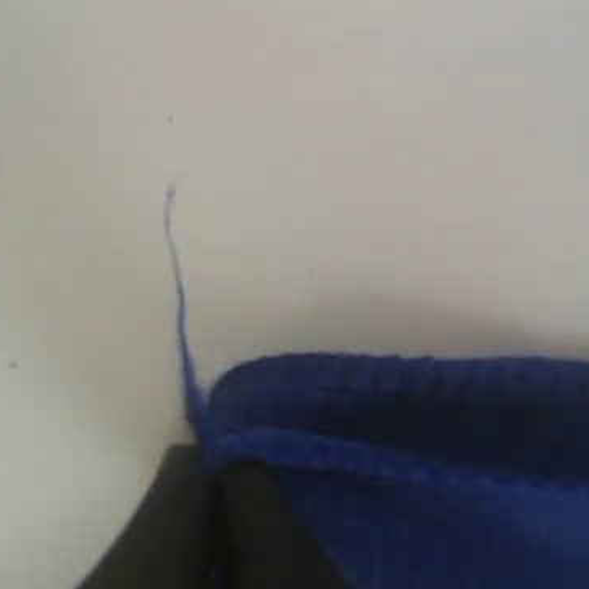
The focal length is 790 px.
<question>is the blue towel near <505, 510> left of the jaws
(yes/no)</question>
<answer>No</answer>
<question>How far does the TCP still need to travel forward to reach the level of the blue towel near <505, 510>? Measure in centimeters.</question>
<answer>For the fingertips to be even with the blue towel near <505, 510>, the arm must advance 0.7 cm.</answer>
